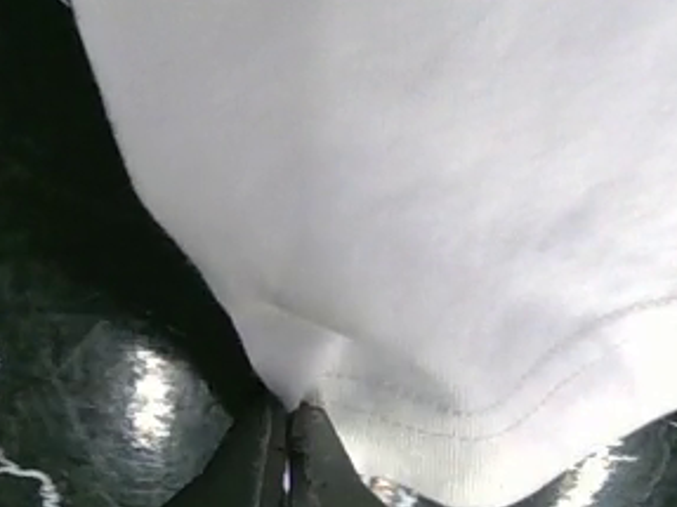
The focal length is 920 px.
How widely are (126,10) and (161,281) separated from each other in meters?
0.040

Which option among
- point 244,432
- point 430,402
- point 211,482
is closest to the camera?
point 211,482

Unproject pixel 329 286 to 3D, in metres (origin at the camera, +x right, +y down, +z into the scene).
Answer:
(-0.002, 0.005, 0.136)

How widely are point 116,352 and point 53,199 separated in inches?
1.09

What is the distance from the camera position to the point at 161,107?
11.4cm

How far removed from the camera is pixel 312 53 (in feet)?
0.375

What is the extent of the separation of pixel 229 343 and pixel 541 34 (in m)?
0.063

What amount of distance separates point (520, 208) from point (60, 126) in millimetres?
65

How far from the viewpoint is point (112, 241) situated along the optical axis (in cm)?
12.4

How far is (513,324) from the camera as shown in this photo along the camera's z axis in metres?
0.149

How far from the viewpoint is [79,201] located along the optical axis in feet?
0.391

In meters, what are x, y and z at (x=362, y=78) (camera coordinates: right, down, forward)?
(0.003, -0.022, 0.118)

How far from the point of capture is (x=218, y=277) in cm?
13.1

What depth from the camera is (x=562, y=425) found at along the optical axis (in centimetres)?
16.5

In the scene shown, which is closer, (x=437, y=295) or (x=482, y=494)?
(x=437, y=295)

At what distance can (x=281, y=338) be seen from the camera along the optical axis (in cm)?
14.0

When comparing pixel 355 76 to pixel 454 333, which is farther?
pixel 454 333

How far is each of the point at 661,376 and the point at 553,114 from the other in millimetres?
61

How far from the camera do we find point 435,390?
15.5 cm

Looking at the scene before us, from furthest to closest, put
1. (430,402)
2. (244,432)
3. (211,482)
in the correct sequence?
(430,402) → (244,432) → (211,482)

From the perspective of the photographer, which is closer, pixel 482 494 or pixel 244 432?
pixel 244 432

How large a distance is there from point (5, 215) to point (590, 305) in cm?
9.2

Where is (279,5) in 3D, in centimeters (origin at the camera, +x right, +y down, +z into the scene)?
(-0.7, -2.9, 11.0)
